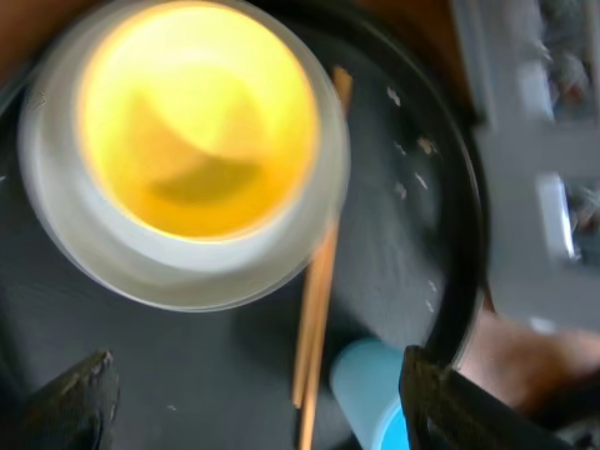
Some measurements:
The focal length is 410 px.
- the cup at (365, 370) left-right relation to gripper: Right.
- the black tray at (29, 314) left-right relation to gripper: Left.
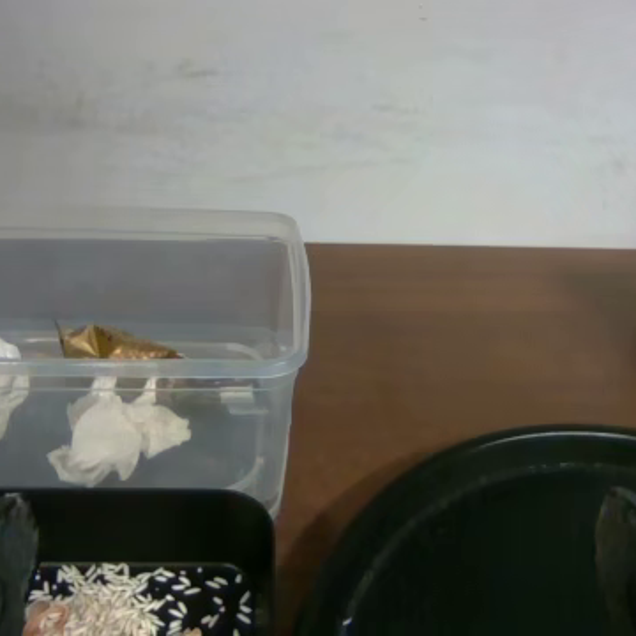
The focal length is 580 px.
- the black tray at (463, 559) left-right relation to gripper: Right.
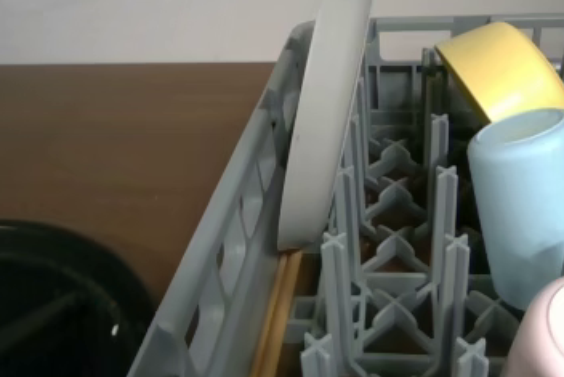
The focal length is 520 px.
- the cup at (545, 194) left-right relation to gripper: Right.
